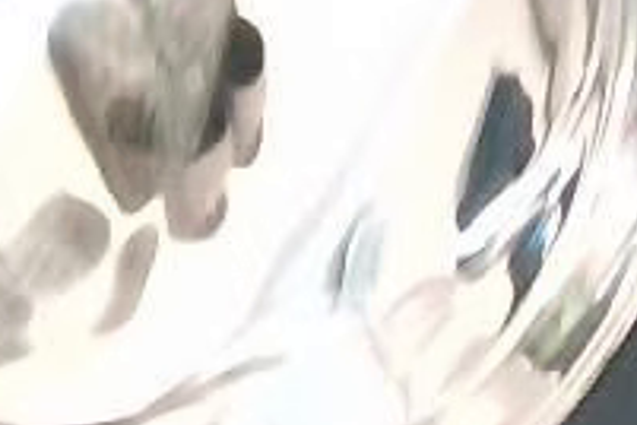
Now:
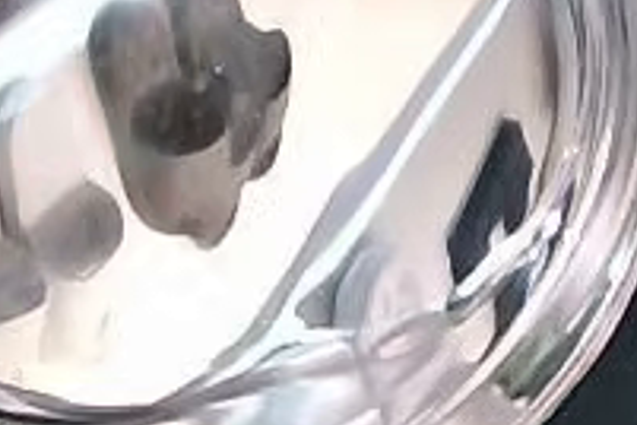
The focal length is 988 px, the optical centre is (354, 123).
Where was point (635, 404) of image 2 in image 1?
out of view
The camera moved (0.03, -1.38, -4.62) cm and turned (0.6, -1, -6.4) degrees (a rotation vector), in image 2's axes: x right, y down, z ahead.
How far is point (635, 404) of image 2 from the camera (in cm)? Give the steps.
Match in image 1: out of view, so can't triangulate
Estimated depth ≈ 27.6 cm
